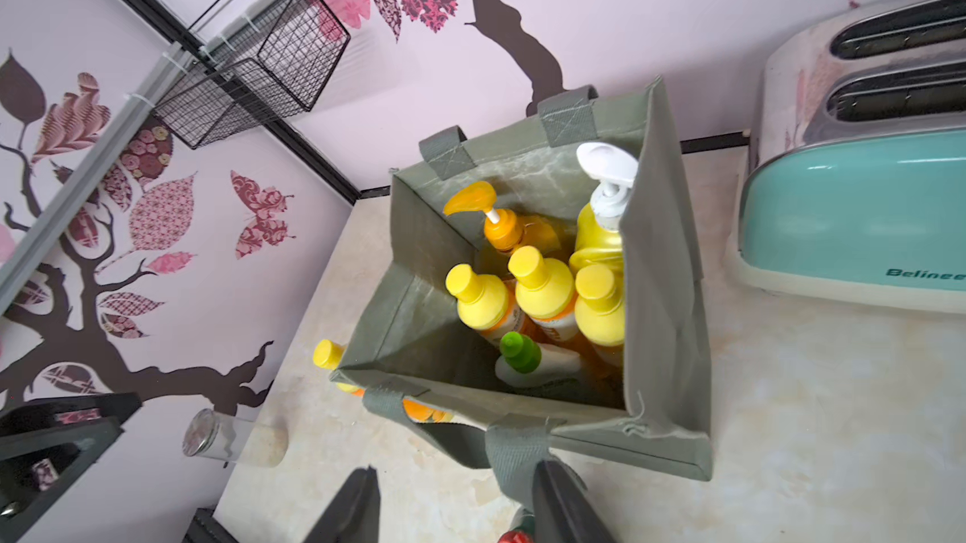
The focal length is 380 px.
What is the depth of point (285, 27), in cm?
61.8
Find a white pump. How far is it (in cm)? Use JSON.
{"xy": [608, 163], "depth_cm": 26.6}
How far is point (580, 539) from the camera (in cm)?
6.9
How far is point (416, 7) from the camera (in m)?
0.56
